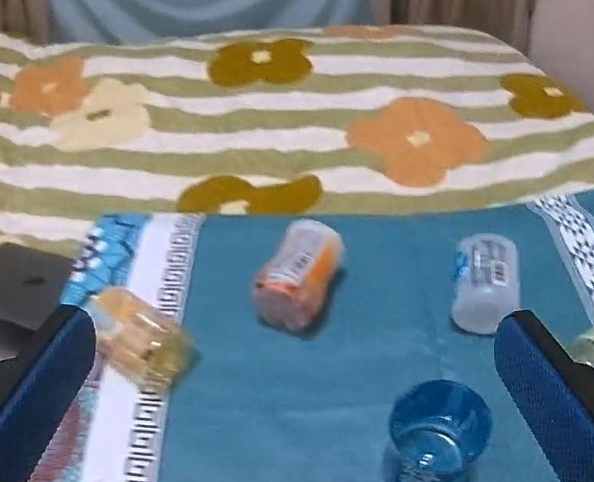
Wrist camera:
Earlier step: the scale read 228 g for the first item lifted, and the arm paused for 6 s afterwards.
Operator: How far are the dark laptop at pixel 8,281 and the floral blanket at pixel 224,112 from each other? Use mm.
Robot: 584 millimetres
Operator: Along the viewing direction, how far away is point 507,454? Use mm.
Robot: 321 millimetres
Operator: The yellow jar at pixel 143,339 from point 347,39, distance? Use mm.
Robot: 1071 millimetres
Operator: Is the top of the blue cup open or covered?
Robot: Open
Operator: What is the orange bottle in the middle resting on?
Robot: A teal cloth
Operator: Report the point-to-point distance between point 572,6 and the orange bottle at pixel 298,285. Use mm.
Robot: 1269 millimetres
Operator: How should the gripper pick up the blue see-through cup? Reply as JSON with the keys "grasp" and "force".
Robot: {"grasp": "close the jaws around opposite sides of the cup", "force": "gentle, so it does not crack or slip"}
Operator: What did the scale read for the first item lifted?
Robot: The scale read 228 g for the first item lifted.
